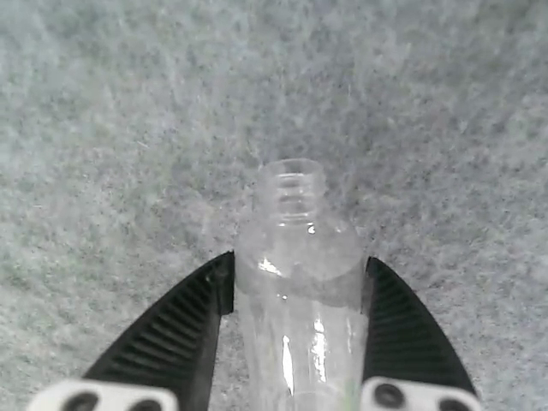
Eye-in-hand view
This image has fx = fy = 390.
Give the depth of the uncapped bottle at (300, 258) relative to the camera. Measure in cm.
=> approximately 13.5 cm
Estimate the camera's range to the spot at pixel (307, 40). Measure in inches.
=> approximately 4.6 in
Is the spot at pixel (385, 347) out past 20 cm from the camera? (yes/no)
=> no
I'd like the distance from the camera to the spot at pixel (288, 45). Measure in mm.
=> approximately 116 mm
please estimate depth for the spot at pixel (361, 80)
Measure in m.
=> approximately 0.120 m
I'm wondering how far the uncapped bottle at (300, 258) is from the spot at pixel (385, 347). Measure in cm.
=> approximately 5.0 cm
